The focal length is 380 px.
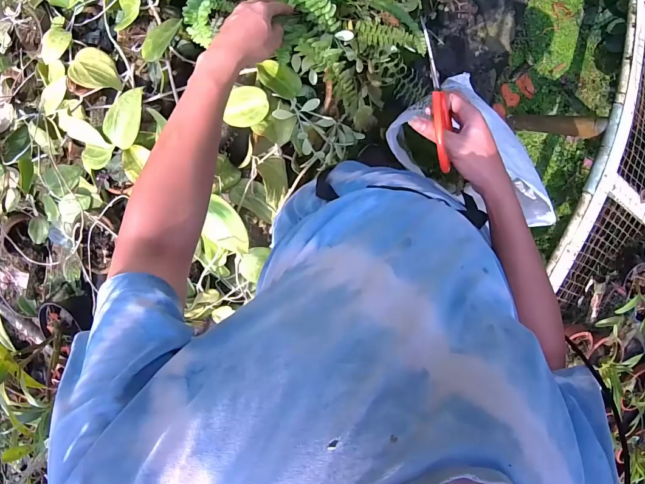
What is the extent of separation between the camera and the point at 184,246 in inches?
13.72

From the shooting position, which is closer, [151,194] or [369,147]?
[151,194]

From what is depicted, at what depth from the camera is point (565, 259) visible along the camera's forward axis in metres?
0.734

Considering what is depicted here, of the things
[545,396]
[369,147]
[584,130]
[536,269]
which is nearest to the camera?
[545,396]

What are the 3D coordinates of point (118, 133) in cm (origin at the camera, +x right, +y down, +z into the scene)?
(-36.4, -20.0, 58.6)

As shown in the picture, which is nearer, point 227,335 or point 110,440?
point 110,440

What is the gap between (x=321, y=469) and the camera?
155 millimetres

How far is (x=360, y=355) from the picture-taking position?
21.2cm

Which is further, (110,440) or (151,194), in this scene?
(151,194)

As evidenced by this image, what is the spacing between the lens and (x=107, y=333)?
0.814 feet

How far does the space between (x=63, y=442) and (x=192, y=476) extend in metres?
0.098

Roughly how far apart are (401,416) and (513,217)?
1.059 ft

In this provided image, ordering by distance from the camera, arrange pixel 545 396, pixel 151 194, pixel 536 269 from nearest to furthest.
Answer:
pixel 545 396 → pixel 151 194 → pixel 536 269

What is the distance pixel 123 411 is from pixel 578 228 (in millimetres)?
887

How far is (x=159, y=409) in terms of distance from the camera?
0.658 ft

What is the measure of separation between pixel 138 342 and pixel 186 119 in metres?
0.232

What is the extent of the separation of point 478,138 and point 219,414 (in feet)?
1.318

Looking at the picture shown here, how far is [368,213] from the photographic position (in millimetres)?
387

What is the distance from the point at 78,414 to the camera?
0.612ft

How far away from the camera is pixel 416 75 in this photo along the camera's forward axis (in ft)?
3.752

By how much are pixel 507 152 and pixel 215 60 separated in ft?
2.440

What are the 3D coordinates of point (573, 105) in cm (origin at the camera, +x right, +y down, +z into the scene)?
(102.8, -53.1, 117.8)

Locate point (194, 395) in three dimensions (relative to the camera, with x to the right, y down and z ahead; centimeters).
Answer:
(-7.9, 9.8, 21.5)
